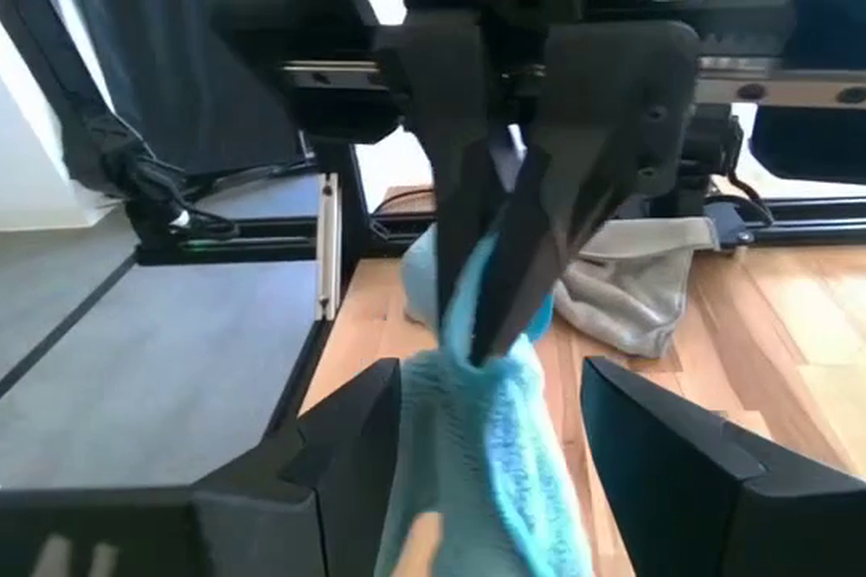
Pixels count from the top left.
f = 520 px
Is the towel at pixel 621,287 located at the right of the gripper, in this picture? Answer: yes
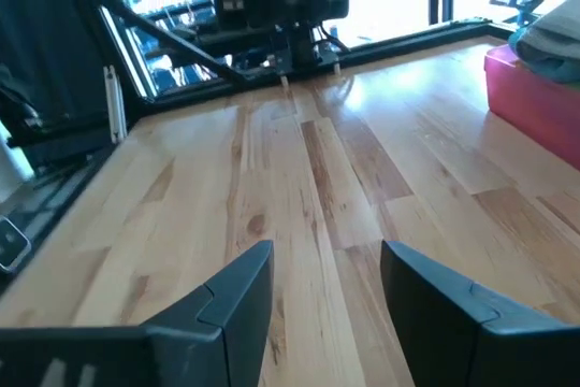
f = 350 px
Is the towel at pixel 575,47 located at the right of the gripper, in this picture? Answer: yes
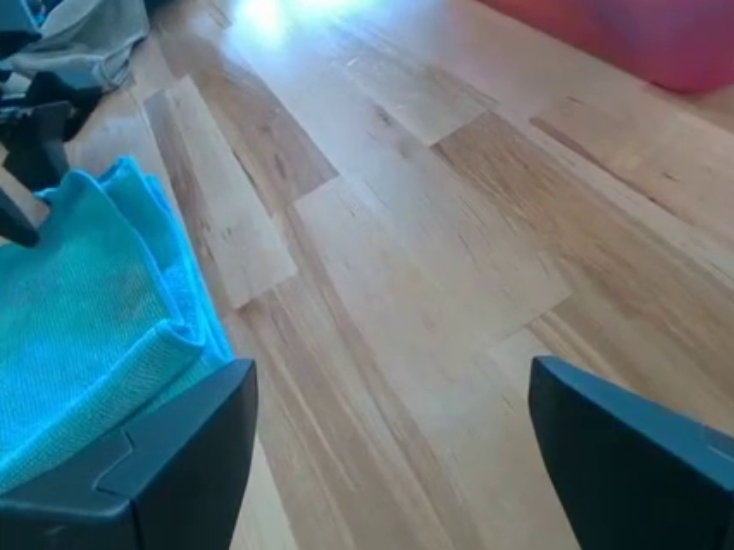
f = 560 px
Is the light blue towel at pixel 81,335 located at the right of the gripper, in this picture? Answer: no
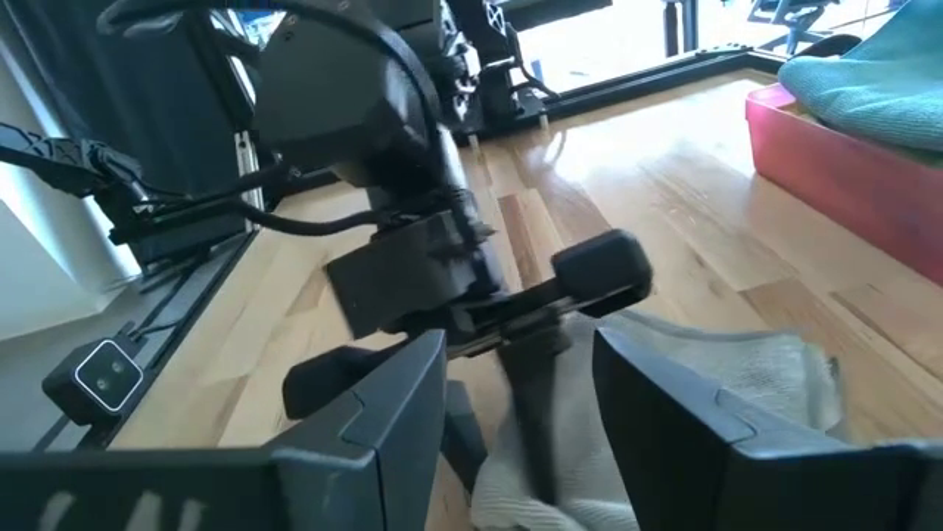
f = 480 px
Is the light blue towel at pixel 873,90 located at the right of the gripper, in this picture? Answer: yes
